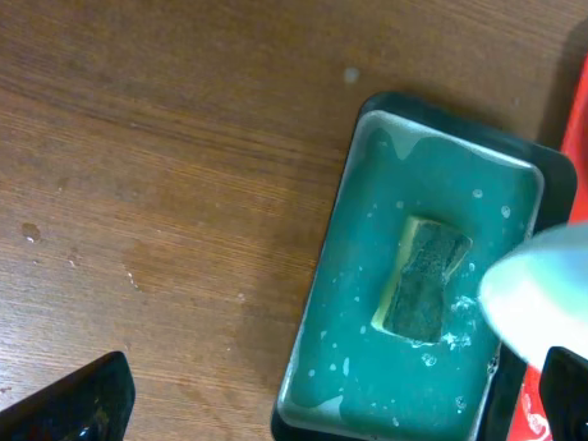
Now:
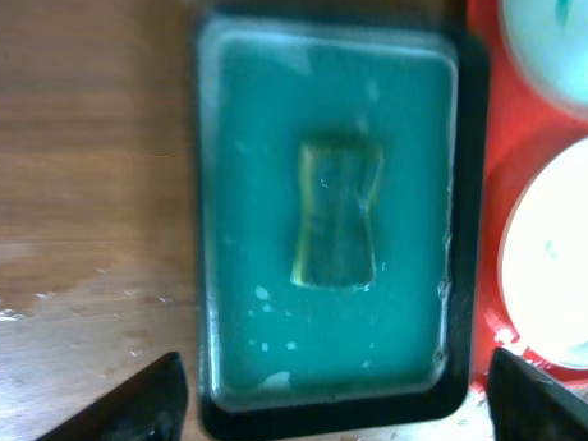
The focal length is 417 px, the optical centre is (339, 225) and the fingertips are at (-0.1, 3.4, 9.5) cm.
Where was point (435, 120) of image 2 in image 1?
[517, 221]
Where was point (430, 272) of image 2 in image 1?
[485, 349]
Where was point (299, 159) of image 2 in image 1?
[406, 224]
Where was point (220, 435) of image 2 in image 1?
[279, 440]
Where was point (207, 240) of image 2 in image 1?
[317, 271]
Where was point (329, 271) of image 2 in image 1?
[407, 323]
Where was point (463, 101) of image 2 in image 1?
[542, 212]
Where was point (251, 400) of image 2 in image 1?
[304, 418]
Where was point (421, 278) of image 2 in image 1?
[477, 350]
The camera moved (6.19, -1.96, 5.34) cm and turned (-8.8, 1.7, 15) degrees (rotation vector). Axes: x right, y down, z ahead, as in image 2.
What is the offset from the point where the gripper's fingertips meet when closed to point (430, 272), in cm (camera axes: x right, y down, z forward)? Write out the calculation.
Same point in image 1: (485, 349)
Lens distortion: small
With the camera's turn undone = (485, 349) rotated by (8.8, -1.7, -15) degrees = (486, 243)
Shift in x = 486 - 430 = 56 px
Pixels from centre = 486 - 339 = 147 px
Depth = (focal length * move right - pixels from centre * move ahead) / shift = (417 * 6.19 - 147 * 5.34) / 56 = (2581.23 - 784.98) / 56 = 1796.25 / 56 = 32.1 cm
Right of the camera = (x - centre x) * depth / focal length = (430 - 339) * 32.1 / 417 = 7.0 cm
Down from the camera = (y - centre y) * depth / focal length = (272 - 225) * 32.1 / 417 = 3.6 cm
From the fingertips = (right, down, depth) - fingertips = (7.0, 3.6, 32.1) - (-0.1, 3.4, 9.5) = (7.1, 0.2, 22.6) cm
Between the fingers? no
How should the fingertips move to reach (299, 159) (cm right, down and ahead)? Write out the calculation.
Same point in image 1: (406, 224)
Lens distortion: small
With the camera's turn undone = (406, 224) rotated by (8.8, -1.7, -15) degrees = (383, 144)
Shift in x = 383 - 299 = 84 px
Pixels from centre = 383 - 339 = 44 px
Depth = (focal length * move right - pixels from centre * move ahead) / shift = (417 * 6.19 - 44 * 5.34) / 84 = (2581.23 - 234.96) / 84 = 2346.27 / 84 = 27.9 cm
Right of the camera = (x - centre x) * depth / focal length = (299 - 339) * 27.9 / 417 = -2.7 cm
Down from the camera = (y - centre y) * depth / focal length = (159 - 225) * 27.9 / 417 = -4.4 cm
From the fingertips = (right, down, depth) - fingertips = (-2.7, -4.4, 27.9) - (-0.1, 3.4, 9.5) = (-2.6, -7.8, 18.4) cm
Between the fingers? no
